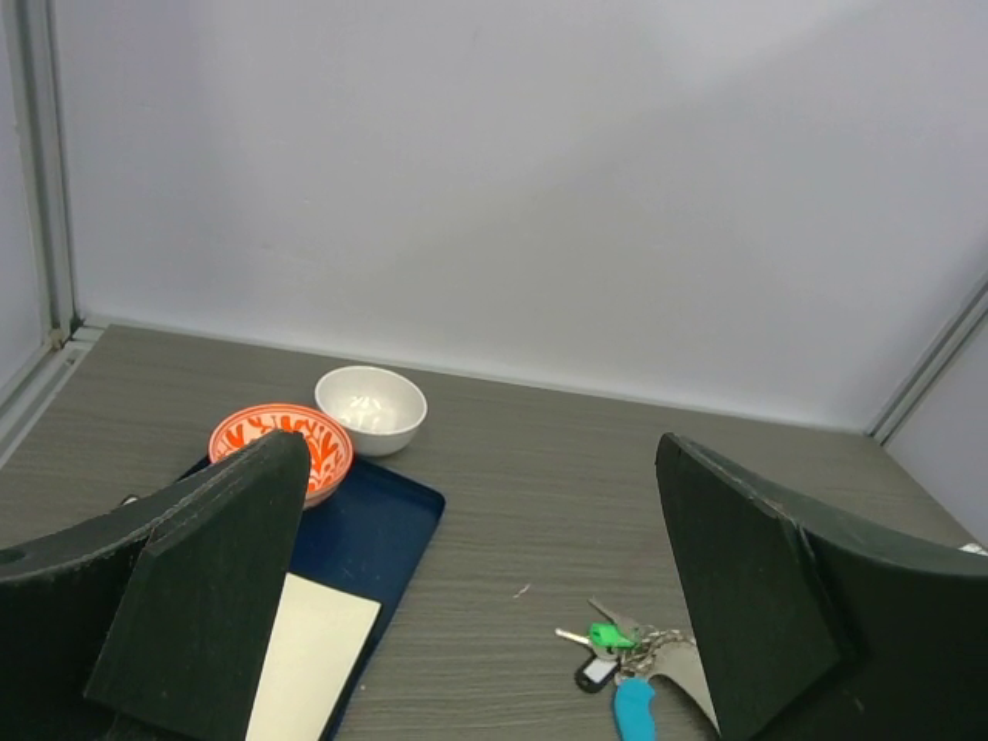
[request] Is the blue curved plastic grip at (633, 713) to the gripper's left or to its right?
(A) right
(B) left
[reply] (A) right
[request] How much approach distance remains between the fingertips and the blue curved plastic grip at (633, 713)?
[reply] 0.4 in.
[request] For alignment with the green-tagged key at (605, 633), is a rightward move of the end effector required?
(A) No
(B) Yes
[reply] (B) Yes
[request] What is the distance between the camera and the green-tagged key at (605, 633)?
(A) 40.8 in
(B) 19.7 in
[reply] (B) 19.7 in
